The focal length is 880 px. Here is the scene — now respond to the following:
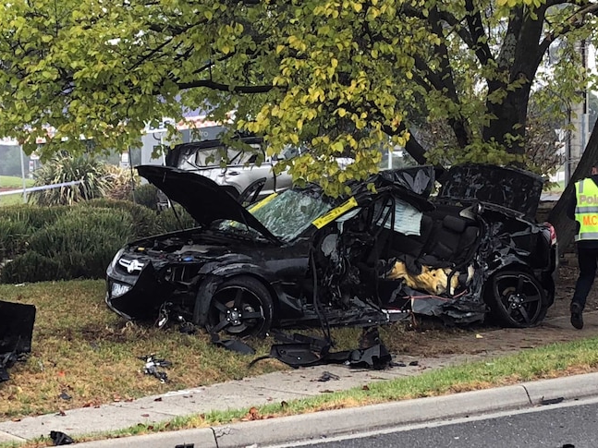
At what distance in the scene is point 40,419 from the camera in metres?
6.34

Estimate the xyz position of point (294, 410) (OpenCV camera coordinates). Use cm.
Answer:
(-3, 132, 621)

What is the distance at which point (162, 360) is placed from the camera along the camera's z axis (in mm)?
7862

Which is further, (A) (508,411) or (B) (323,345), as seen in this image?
(B) (323,345)

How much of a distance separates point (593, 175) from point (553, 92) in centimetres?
532

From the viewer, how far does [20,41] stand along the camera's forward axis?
31.7 ft

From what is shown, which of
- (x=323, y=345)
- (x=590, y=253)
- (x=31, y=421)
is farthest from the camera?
(x=590, y=253)

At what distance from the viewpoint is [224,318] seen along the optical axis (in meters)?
8.53

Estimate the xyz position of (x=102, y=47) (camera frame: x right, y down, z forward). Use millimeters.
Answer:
(-2125, -1905, 9452)

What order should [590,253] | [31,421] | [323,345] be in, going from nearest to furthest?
[31,421]
[323,345]
[590,253]

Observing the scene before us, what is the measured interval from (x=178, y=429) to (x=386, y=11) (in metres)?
4.64

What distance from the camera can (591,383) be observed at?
704 centimetres

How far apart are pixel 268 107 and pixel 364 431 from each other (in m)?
3.59

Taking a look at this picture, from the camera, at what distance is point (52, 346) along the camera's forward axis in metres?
8.03

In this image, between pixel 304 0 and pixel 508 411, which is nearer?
pixel 508 411

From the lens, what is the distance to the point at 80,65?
30.3 feet

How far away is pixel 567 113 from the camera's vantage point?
1506 centimetres

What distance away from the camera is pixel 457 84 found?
14333mm

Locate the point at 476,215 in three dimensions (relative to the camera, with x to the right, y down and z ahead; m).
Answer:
(2.01, -0.09, 9.93)

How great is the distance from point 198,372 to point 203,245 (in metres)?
1.72

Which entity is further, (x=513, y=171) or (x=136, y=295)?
(x=513, y=171)

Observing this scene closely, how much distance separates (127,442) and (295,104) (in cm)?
396

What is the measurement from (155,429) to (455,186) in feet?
20.5
